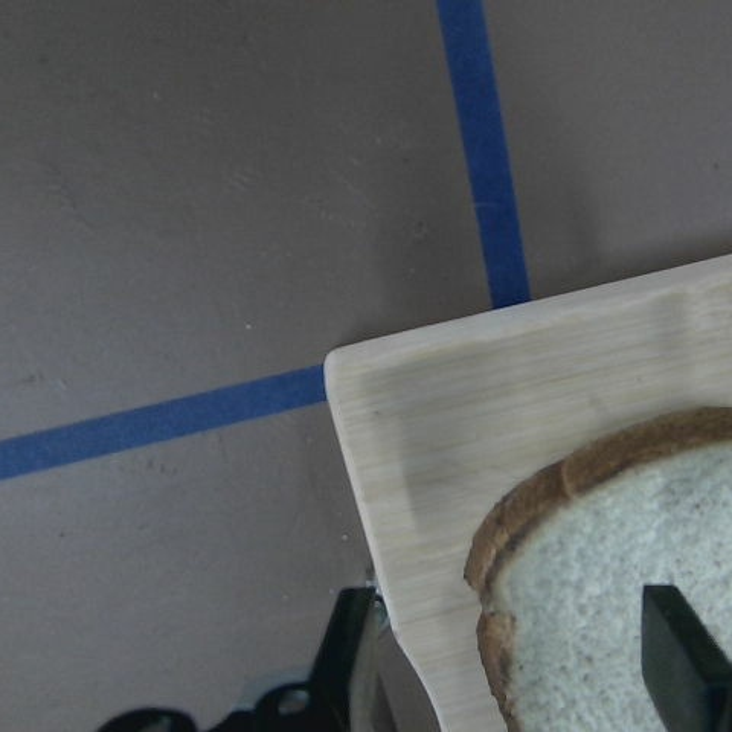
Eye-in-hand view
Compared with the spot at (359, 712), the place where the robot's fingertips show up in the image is higher.
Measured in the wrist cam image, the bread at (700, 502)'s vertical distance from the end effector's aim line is 23 mm up.
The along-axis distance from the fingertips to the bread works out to 16 mm.
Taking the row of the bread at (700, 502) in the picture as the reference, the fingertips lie below it.
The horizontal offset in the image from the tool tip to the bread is 48 mm right.
